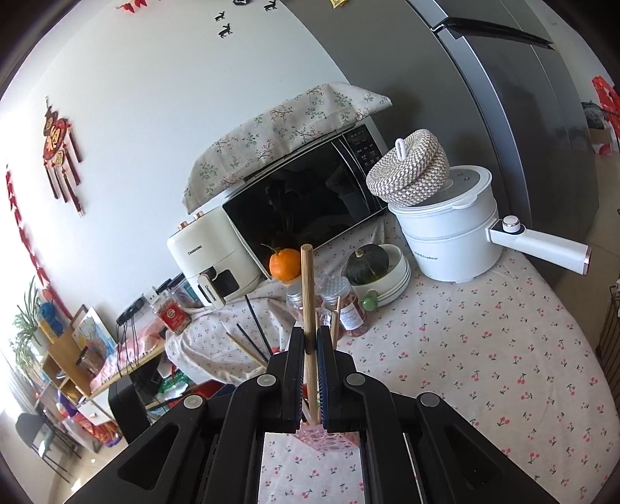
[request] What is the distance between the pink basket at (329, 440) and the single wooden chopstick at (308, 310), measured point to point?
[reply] 0.245 meters
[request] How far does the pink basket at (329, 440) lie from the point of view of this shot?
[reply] 0.262 meters
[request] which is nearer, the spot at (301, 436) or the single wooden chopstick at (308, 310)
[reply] the single wooden chopstick at (308, 310)
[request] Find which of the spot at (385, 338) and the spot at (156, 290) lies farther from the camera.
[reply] the spot at (156, 290)
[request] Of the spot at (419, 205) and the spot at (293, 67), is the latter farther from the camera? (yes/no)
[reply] yes
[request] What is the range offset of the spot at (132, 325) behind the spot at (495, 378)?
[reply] 0.606 meters
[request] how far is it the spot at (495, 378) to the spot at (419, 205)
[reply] 0.319 meters
